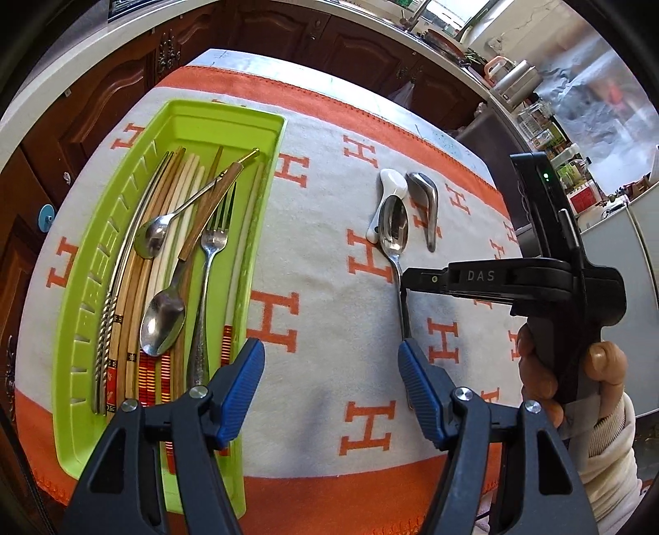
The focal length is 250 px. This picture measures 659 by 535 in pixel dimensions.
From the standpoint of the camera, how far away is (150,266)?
0.482ft

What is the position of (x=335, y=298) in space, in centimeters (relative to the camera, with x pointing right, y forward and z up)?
(0.6, 20.3, -1.5)

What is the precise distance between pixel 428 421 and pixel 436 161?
15.92 inches

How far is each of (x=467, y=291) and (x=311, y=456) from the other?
0.16 meters

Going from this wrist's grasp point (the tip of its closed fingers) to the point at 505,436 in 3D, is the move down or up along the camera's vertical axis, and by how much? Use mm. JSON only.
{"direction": "down", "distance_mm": 19}

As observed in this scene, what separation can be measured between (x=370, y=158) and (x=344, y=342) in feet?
0.74

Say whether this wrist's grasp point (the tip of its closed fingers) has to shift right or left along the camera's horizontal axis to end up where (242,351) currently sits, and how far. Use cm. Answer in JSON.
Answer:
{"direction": "left", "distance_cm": 3.7}

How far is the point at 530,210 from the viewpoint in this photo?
112mm

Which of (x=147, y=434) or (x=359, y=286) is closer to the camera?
(x=147, y=434)

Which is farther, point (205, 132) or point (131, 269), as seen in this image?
point (205, 132)

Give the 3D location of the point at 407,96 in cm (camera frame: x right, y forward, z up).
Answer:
(31.6, 77.8, 72.5)

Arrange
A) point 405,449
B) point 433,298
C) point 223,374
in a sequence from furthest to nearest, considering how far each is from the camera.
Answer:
point 433,298, point 405,449, point 223,374

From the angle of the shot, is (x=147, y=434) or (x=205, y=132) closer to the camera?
(x=147, y=434)

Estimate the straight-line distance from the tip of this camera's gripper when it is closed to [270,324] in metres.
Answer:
0.06

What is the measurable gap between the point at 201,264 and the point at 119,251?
70 millimetres

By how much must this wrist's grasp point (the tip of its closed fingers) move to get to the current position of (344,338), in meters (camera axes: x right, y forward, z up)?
(0.013, 0.064, -0.012)

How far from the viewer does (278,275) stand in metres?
0.19

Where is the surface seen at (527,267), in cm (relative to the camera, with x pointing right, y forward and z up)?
(10.8, 10.6, 0.6)

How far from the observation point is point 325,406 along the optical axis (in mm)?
170

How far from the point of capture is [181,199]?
0.559 feet

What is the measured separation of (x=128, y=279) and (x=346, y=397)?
0.601 feet

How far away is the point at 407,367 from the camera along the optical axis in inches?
3.97

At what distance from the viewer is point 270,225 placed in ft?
0.67

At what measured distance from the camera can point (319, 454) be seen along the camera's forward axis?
15.4cm

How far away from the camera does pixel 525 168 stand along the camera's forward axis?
110 millimetres

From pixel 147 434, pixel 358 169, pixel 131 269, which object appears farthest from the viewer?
pixel 358 169

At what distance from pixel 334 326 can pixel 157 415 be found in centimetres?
14.6
